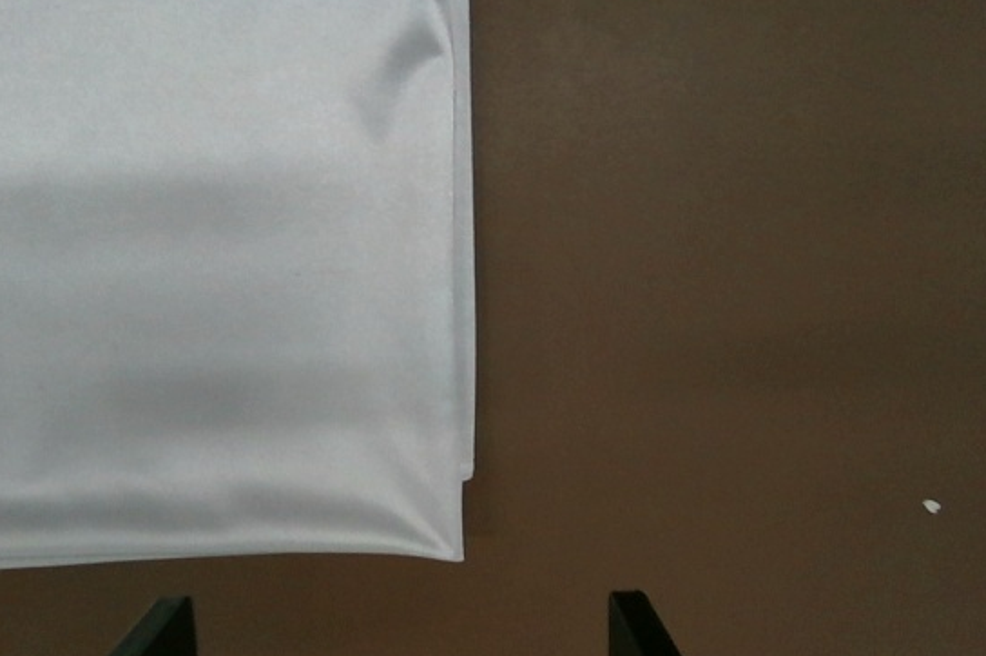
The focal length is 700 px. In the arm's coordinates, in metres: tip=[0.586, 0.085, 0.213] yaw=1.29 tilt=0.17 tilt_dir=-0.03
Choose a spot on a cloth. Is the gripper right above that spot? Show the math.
Cloth: at (169, 247)
Going straight down, the gripper lands at: (407, 352)
Offset right in the picture: about -0.114 m
Offset up in the picture: about 0.057 m
Picture right, in the arm's axes = (cos(yaw), sin(yaw)) = (cos(1.29), sin(1.29)) = (0.277, 0.961)
Picture up, in the arm's axes = (-sin(yaw), cos(yaw)) = (-0.961, 0.277)
Move = offset right * picture right + offset up * picture up = -0.114 * (0.277, 0.961) + 0.057 * (-0.961, 0.277) = (-0.086, -0.094) m
Goal = tip + move = (0.586, 0.085) + (-0.086, -0.094) = (0.500, -0.009) m
Distance to move = sqrt((-0.086)^2 + (-0.094)^2) = 0.127 m
Lined up (within 0.02 m)? 0.127 >= 0.02, so no
